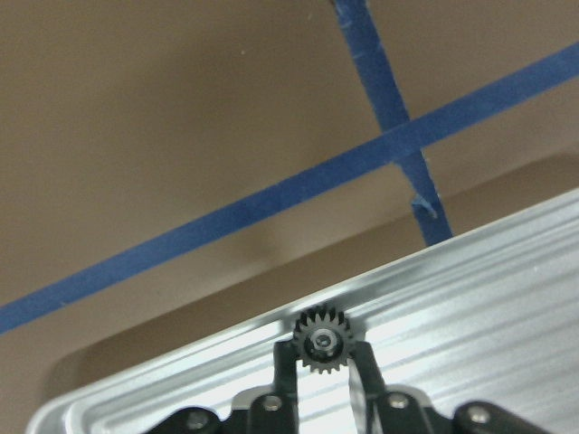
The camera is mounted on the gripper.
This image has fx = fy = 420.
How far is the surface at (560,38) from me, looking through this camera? 13.1 cm
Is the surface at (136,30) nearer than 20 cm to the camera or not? Yes
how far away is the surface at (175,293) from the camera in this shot 15.8 cm
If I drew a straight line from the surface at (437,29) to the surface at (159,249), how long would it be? 11.9 cm
